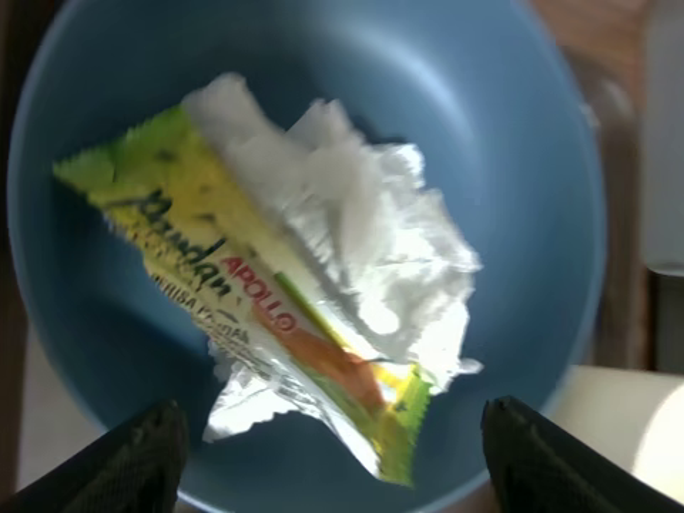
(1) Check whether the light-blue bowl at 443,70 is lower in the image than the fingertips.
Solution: no
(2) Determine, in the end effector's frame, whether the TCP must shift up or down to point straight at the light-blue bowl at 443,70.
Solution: up
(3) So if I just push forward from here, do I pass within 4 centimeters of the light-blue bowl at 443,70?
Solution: no
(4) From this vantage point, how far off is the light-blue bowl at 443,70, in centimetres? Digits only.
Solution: 18.3
